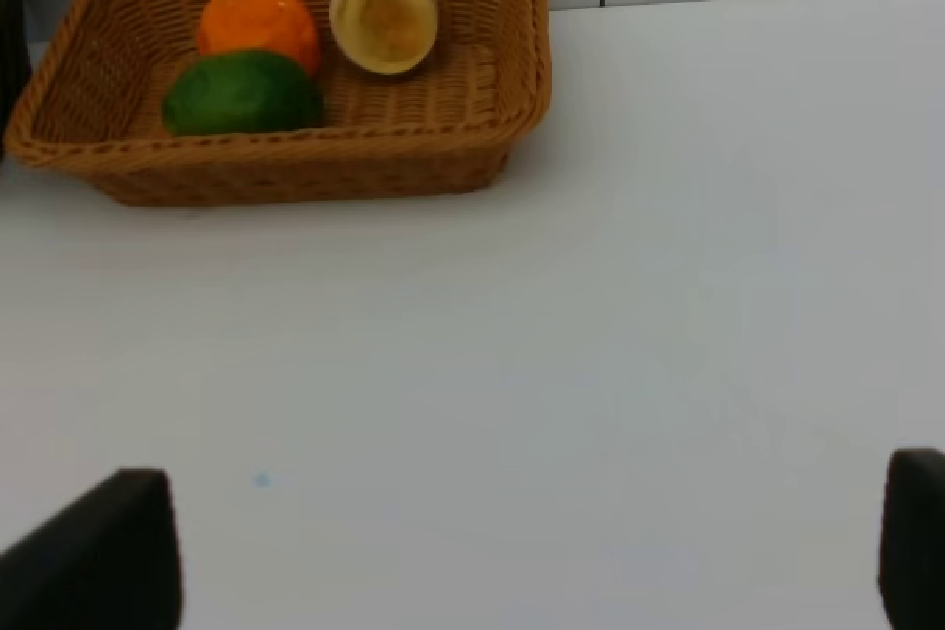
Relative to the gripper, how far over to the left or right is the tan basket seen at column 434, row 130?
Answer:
0.035 meters to the left.
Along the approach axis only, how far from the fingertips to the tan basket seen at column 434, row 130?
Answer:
0.371 meters.
